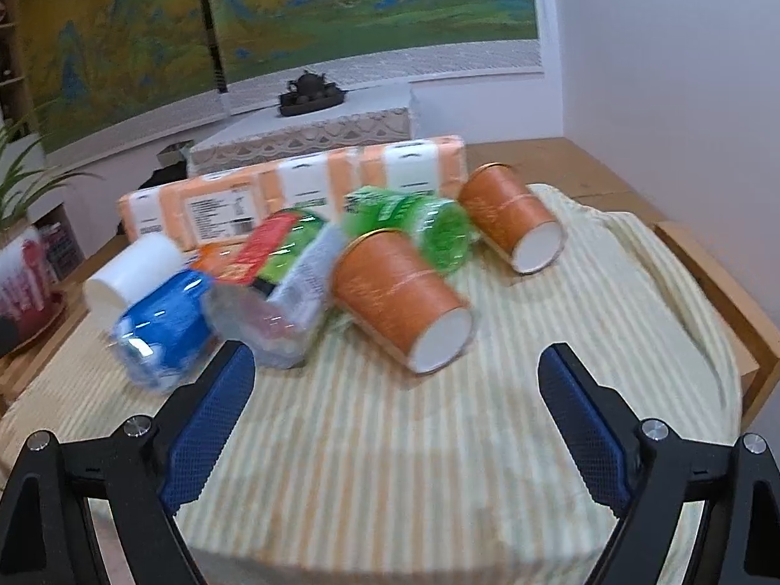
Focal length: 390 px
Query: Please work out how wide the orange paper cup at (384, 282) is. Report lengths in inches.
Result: Roughly 2.3 inches.
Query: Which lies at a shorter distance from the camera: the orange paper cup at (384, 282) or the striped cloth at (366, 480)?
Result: The striped cloth.
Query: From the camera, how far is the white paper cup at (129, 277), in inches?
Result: Roughly 11.5 inches.
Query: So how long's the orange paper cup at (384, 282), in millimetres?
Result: Roughly 105 millimetres.
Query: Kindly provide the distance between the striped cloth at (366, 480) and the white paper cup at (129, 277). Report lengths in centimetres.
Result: Roughly 26.5 centimetres.
